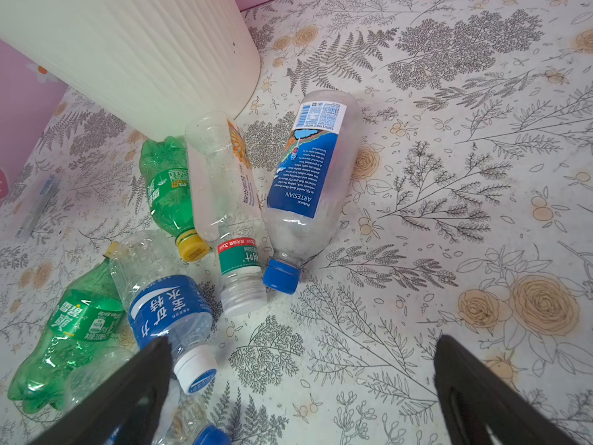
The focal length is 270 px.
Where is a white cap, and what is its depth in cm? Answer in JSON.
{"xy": [193, 368], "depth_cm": 22.1}
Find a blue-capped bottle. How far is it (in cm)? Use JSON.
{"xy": [308, 188], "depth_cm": 22.5}
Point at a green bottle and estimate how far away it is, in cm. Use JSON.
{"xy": [164, 166], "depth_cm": 31.7}
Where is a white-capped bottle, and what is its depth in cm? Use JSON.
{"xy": [225, 200], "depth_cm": 25.9}
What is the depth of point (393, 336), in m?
0.218
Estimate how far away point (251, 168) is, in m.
0.318
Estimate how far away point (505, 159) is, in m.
0.241
